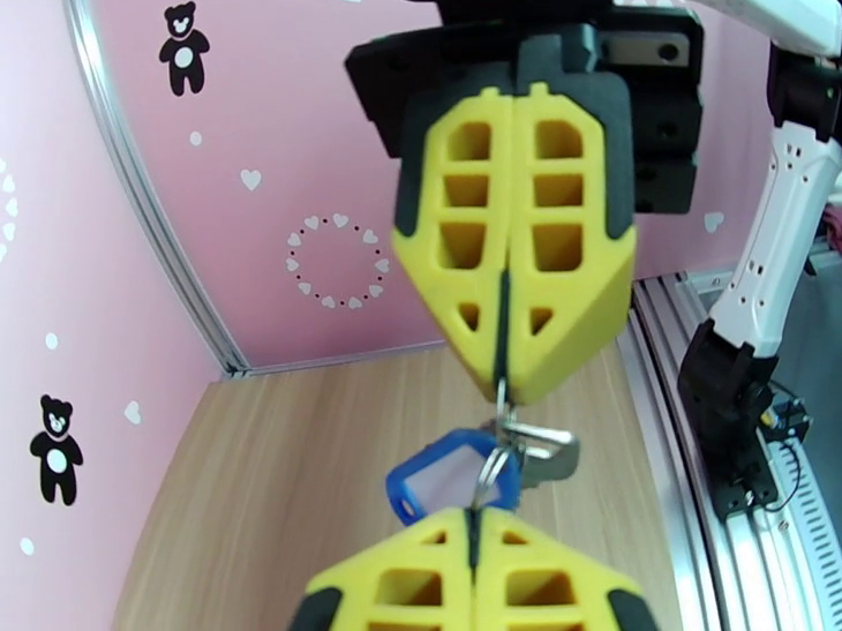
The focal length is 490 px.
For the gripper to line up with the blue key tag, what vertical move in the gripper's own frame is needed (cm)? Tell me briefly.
0.1cm up in the tool frame.

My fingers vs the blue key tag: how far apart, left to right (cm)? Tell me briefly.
Probably 1.1cm to the left.

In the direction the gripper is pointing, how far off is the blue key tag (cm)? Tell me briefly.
1.3cm from the fingertips.

